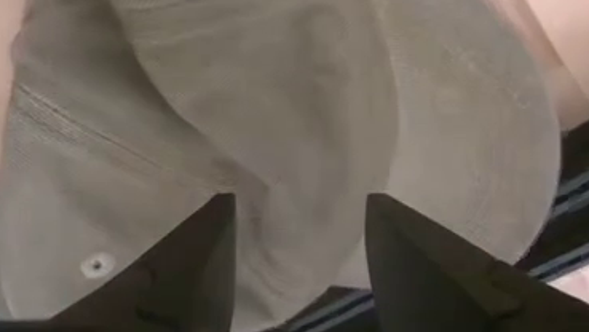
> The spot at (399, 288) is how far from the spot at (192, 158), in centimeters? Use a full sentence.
The actual distance between the spot at (192, 158) and the spot at (399, 288) is close to 6.5 cm.
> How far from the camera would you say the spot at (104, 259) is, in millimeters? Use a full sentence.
Looking through the camera, the spot at (104, 259) is about 138 mm away.
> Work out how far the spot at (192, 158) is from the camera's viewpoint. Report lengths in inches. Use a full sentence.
The distance between the lens and the spot at (192, 158) is 5.2 in.
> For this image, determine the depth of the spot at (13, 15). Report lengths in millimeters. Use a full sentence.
The spot at (13, 15) appears at a camera distance of 146 mm.
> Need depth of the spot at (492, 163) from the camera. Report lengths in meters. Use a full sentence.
From the viewpoint of this photo, the spot at (492, 163) is 0.183 m away.
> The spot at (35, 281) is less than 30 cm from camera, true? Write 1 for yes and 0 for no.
1
